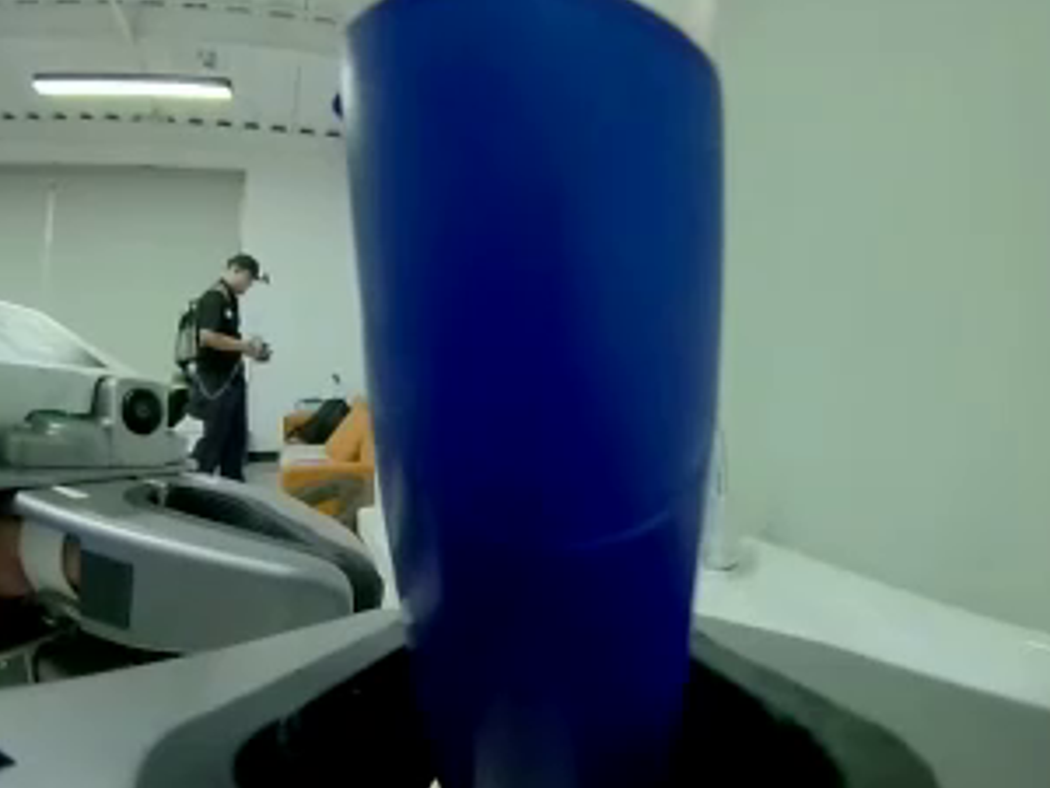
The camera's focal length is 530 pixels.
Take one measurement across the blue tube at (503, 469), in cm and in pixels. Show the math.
Real size ≈ 4.2 cm
Opposite edges: (382, 475), (707, 460)
Size in the image = √((707 - 382)² + (475 - 460)²) = 325 px
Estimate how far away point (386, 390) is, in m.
0.062
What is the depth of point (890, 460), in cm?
71.5
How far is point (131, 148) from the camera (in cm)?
367.4
